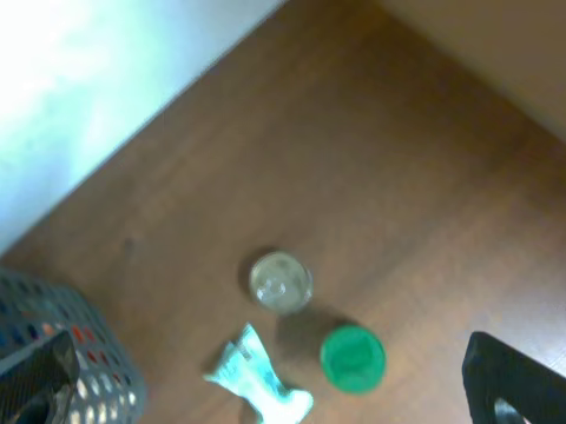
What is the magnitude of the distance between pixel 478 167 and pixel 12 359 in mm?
525

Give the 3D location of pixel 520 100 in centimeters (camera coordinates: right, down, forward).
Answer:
(30.6, -14.4, 49.8)

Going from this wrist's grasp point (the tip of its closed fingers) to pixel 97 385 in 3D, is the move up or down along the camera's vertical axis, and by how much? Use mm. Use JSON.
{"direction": "down", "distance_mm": 152}

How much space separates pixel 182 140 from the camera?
1.945 ft

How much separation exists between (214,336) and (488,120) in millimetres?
461

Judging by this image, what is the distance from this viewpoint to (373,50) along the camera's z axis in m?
0.567

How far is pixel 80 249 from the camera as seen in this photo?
0.581 m

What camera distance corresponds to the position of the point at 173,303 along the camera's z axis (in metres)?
0.530

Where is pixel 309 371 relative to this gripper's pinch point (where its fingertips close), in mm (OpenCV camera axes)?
(35, 163, 378)

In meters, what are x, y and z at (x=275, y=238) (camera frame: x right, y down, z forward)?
(-0.011, 0.036, 0.524)

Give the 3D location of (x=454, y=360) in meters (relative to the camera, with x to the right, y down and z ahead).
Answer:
(0.198, 0.173, 0.446)

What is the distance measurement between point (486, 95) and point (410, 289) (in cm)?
27.8

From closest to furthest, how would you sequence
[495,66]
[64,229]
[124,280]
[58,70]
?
[58,70] → [495,66] → [124,280] → [64,229]

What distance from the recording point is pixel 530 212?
469mm

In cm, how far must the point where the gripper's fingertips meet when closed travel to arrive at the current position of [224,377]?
40.0

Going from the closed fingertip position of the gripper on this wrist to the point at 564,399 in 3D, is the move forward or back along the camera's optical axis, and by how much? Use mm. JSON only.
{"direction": "back", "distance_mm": 30}

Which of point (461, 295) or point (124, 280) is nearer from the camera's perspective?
point (461, 295)

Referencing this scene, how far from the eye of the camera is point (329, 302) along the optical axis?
1.607 feet

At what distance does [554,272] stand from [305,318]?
0.296m

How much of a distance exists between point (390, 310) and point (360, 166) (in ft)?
0.631

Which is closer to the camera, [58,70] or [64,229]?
[58,70]

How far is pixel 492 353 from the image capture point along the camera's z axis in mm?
84

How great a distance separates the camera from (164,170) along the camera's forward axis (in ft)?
1.922

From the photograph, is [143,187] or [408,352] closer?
[408,352]

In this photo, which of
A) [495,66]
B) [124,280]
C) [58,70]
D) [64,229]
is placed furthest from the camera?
[64,229]

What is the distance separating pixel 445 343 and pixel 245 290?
9.95 inches

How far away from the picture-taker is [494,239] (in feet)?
1.539
